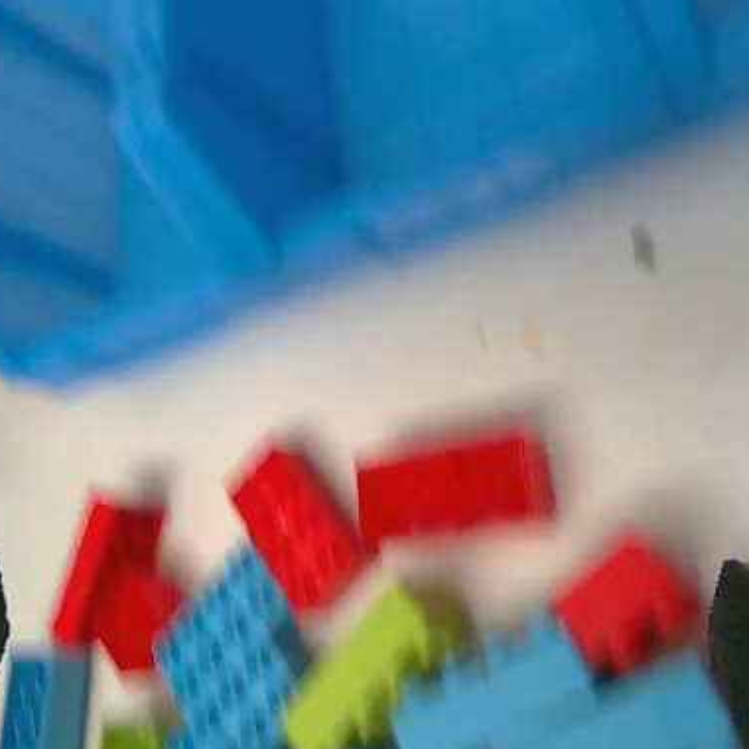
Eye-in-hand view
During a left-to-right gripper sweep in the camera's view, is the light blue lego at pixel (46, 700) reached after or before the gripper's present spot?
Answer: before
To bring the light blue lego at pixel (46, 700) toward the lime green brick at pixel (340, 708), should the gripper drag it rightward in the image?
Answer: yes
